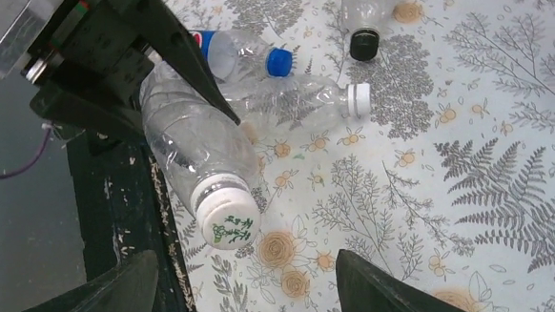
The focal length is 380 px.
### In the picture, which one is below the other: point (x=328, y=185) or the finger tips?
the finger tips

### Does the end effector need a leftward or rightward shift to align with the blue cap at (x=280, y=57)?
right

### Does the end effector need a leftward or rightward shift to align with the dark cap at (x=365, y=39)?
right

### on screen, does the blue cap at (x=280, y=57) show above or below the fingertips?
above

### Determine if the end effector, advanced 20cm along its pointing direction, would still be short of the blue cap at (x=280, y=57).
yes

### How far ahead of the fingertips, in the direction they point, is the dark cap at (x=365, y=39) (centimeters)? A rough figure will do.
31

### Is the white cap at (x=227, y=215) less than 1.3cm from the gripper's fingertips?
no

